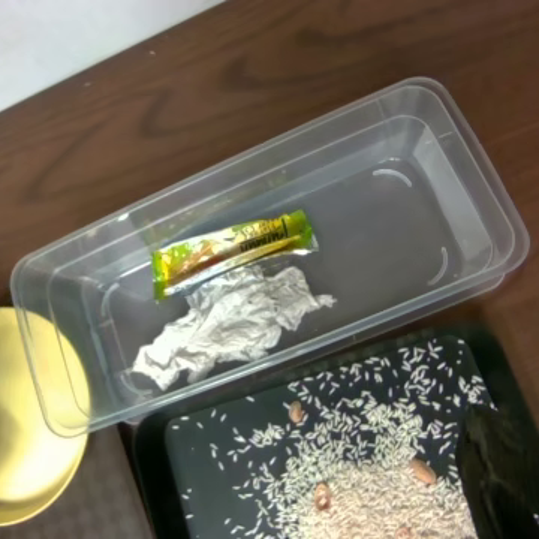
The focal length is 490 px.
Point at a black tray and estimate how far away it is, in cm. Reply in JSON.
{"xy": [150, 449], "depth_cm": 40.2}
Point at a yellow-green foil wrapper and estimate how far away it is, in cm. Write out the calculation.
Location: (201, 256)
Opposite edges: (153, 275), (310, 225)
Size in pixels = sqrt((310 - 153)**2 + (275 - 225)**2) = 165 px
Actual size ~ 13.3 cm
Depth = focal length * actual size / size in pixels = 490 * 13.3 / 165 = 39.5 cm
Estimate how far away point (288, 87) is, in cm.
43.2
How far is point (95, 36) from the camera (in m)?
0.46
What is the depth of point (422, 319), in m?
0.37
